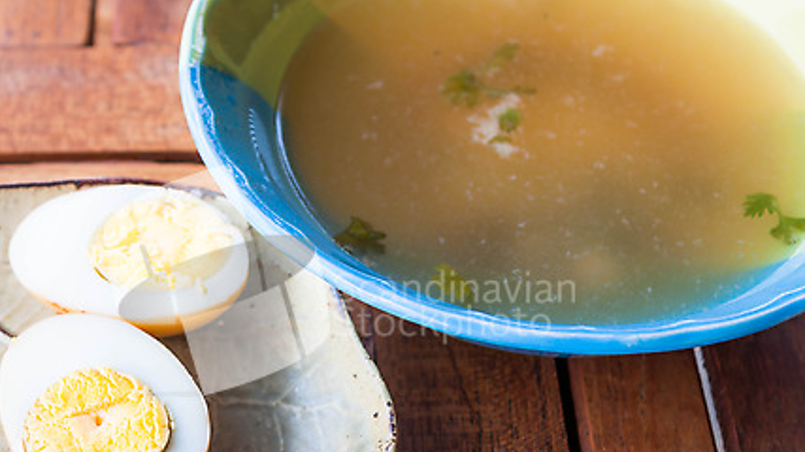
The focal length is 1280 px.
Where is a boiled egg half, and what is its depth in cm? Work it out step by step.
Position in the image: (132, 257)
Edges: (10, 243), (247, 268)
Apparent size = √((247 − 10)² + (268 − 243)²) = 238 px
Physical size ≈ 5.4 cm
Depth = focal length × physical size ÷ apparent size = 1280 × 5.4 ÷ 238 = 29.0 cm
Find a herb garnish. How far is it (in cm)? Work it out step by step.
Position in the image: (479, 80)
Edges: (447, 96), (519, 48)
Apparent size = √((519 − 447)² + (96 − 48)²) = 87 px
Physical size ≈ 2.2 cm
Depth = focal length × physical size ÷ apparent size = 1280 × 2.2 ÷ 87 = 32.4 cm
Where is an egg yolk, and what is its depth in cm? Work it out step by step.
Position in the image: (95, 430)
Edges: (23, 443), (168, 415)
Apparent size = √((168 − 23)² + (443 − 415)²) = 148 px
Physical size ≈ 3.0 cm
Depth = focal length × physical size ÷ apparent size = 1280 × 3.0 ÷ 148 = 25.9 cm
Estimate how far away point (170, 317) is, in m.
0.28
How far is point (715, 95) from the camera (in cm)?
31.8
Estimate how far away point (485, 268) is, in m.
0.29
